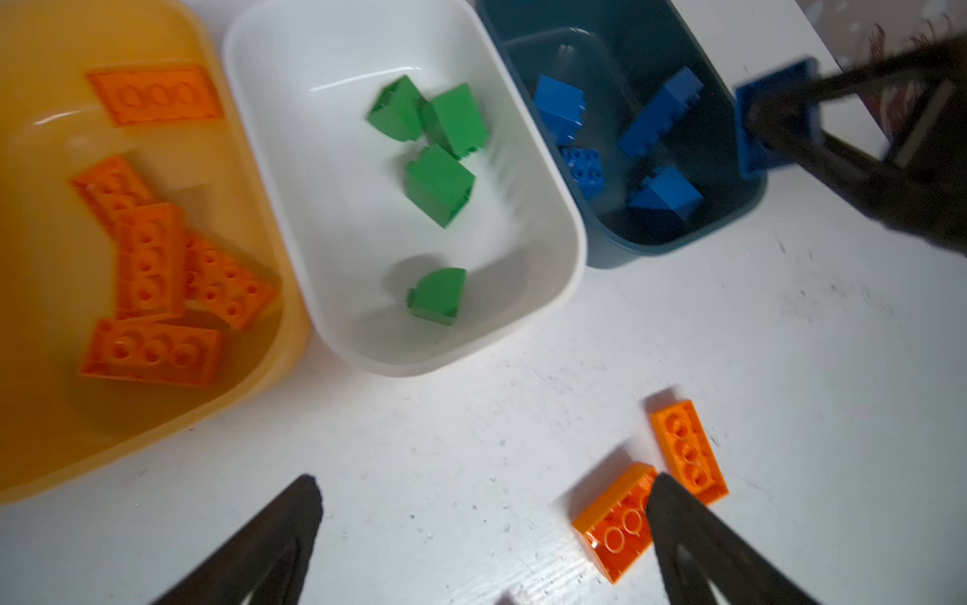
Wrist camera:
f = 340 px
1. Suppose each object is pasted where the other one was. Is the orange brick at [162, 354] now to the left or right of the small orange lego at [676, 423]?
right
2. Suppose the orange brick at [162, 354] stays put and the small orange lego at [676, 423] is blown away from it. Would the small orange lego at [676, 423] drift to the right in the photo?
yes
